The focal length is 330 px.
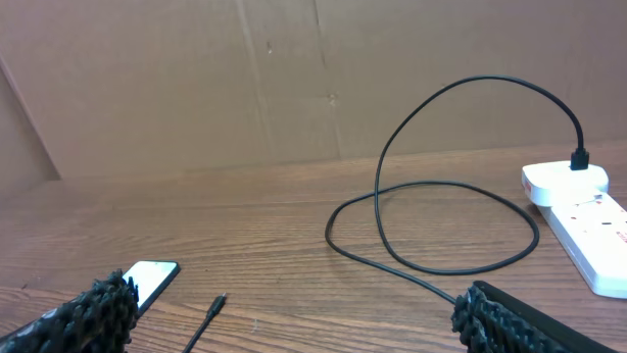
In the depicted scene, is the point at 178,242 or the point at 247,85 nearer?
the point at 178,242

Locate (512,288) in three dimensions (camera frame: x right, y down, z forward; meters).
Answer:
(0.183, 0.103, 0.308)

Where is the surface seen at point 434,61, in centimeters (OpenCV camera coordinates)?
(19.8, -18.8, 54.4)

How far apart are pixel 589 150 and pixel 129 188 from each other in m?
0.879

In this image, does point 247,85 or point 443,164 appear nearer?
point 443,164

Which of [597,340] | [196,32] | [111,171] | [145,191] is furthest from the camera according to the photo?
[111,171]

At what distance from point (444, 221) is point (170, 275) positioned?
1.159 feet

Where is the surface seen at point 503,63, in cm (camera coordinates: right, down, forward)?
(29.7, -17.6, 51.9)

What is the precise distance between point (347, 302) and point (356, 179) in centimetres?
27.0

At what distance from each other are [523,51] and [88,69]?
2.851 feet

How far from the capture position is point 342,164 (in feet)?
2.075

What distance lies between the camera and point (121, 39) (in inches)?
26.88

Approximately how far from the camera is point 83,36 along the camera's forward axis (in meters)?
0.705

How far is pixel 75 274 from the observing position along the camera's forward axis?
0.469 m

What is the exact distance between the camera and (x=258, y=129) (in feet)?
2.248

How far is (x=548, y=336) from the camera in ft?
0.220

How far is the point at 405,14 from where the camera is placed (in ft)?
1.726

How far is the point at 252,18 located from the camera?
1.943 ft

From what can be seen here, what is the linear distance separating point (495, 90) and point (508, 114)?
4.6 cm

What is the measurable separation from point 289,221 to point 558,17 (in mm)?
485

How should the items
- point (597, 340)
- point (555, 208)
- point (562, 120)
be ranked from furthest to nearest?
point (562, 120) > point (555, 208) > point (597, 340)

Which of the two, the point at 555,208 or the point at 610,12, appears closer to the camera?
the point at 555,208

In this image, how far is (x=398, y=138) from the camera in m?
0.614
